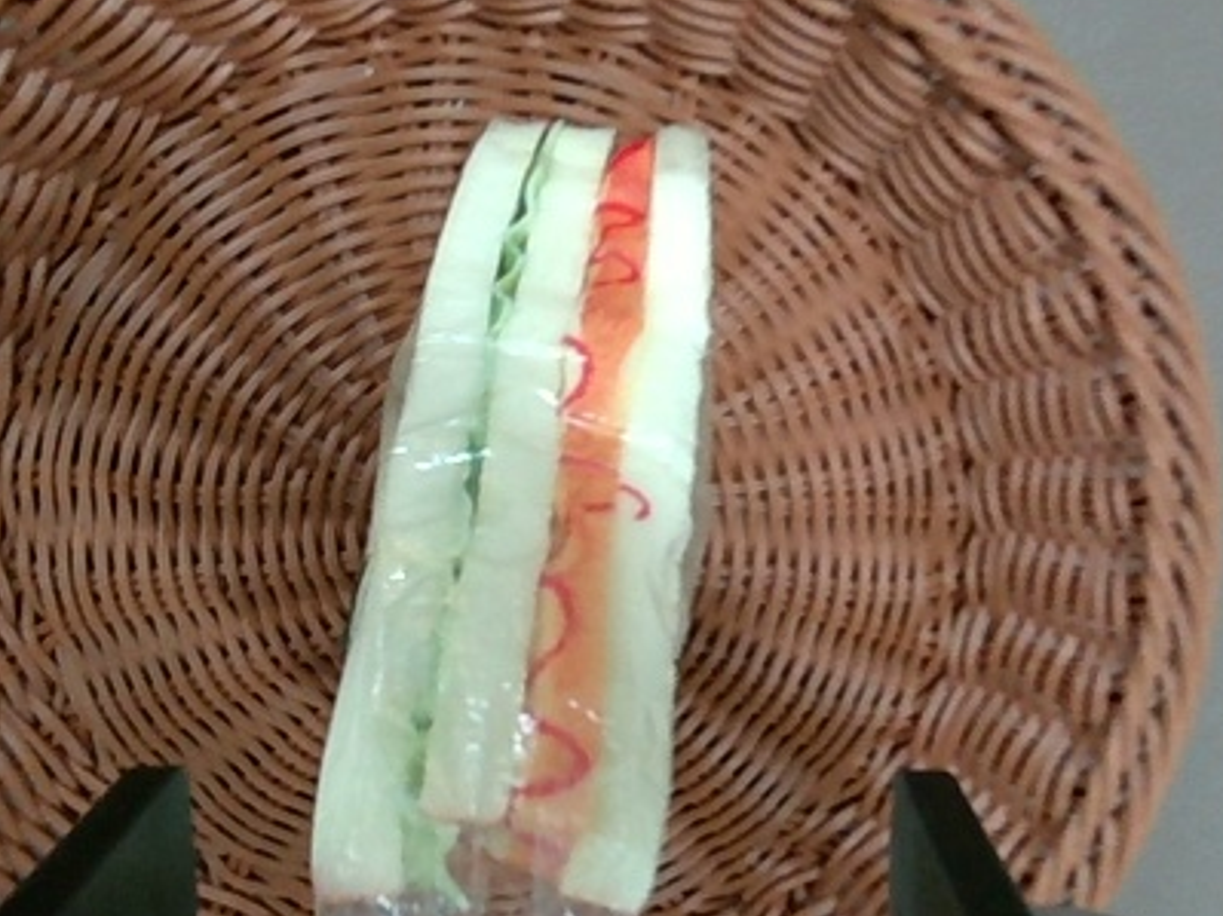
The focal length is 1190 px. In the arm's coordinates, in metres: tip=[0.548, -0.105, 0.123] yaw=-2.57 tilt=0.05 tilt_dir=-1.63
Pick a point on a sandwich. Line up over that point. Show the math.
Sandwich: pixel (525, 559)
Where the gripper would land: (551, 788)
Offset right in the picture ≈ -0.004 m
Offset up in the picture ≈ 0.027 m
Picture right, in the arm's axes = (cos(yaw), sin(yaw)) = (cos(-2.57), sin(-2.57)) = (-0.841, -0.541)
Picture up, in the arm's axes = (-sin(yaw), cos(yaw)) = (0.541, -0.841)
Move = offset right × picture right + offset up × picture up = -0.004 × (-0.841, -0.541) + 0.027 × (0.541, -0.841) = (0.018, -0.021) m
Target = tip + move = (0.548, -0.105) + (0.018, -0.021) = (0.566, -0.126) m
Length of the move = √(0.018² + (-0.021)²) = 0.028 m
Lined up before the move (within 0.02 m)? 0.028 ≥ 0.02, so no
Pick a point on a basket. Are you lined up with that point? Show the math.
Basket: pixel (16, 393)
Where the gripper would land: (551, 788)
Offset right in the picture ≈ -0.123 m
Offset up in the picture ≈ 0.045 m
Picture right, in the arm's axes = (cos(yaw), sin(yaw)) = (cos(-2.57), sin(-2.57)) = (-0.841, -0.541)
Picture up, in the arm's axes = (-sin(yaw), cos(yaw)) = (0.541, -0.841)
Move = offset right × picture right + offset up × picture up = -0.123 × (-0.841, -0.541) + 0.045 × (0.541, -0.841) = (0.128, 0.029) m
Target = tip + move = (0.548, -0.105) + (0.128, 0.029) = (0.676, -0.076) m
Length of the move = √(0.128² + 0.029²) = 0.131 m
Lined up (within 0.02 m)? 0.131 ≥ 0.02, so no
